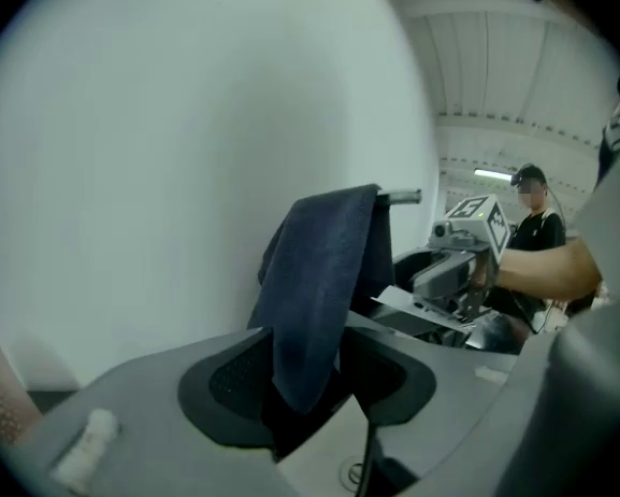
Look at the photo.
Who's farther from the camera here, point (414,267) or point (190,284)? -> Point (414,267)
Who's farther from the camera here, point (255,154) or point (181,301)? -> Point (255,154)
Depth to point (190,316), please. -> 0.129 meters
